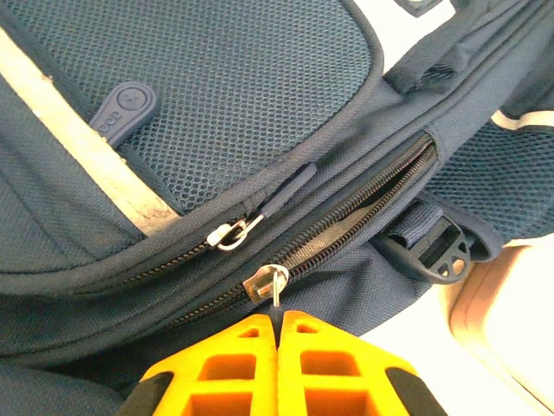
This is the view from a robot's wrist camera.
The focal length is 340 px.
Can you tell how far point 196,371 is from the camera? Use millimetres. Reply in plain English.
Its depth is about 64 mm.
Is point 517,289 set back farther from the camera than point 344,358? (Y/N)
Y
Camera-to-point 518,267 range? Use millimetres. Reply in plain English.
Maybe 188 mm.
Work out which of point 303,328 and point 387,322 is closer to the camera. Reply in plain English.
I'd say point 303,328.
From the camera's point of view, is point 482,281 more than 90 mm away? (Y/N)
Y
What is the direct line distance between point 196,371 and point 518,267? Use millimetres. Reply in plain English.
196 mm or so.
